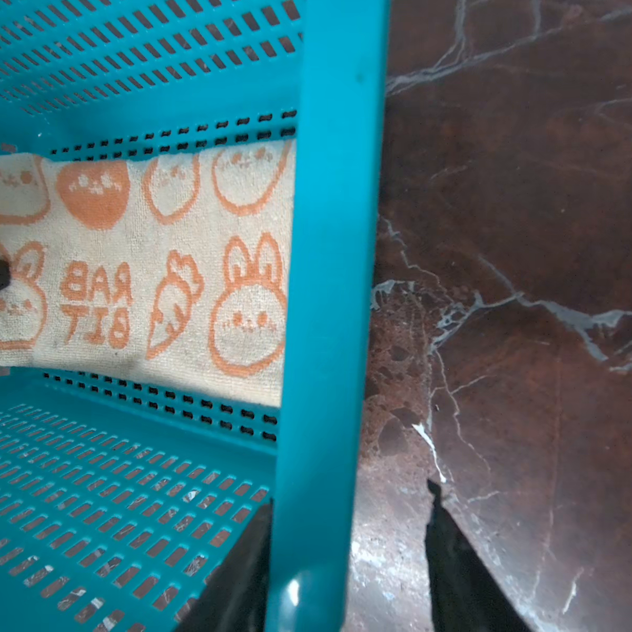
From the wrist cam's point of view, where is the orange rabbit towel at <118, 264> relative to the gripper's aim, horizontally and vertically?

I'd say 134mm left and 19mm up.

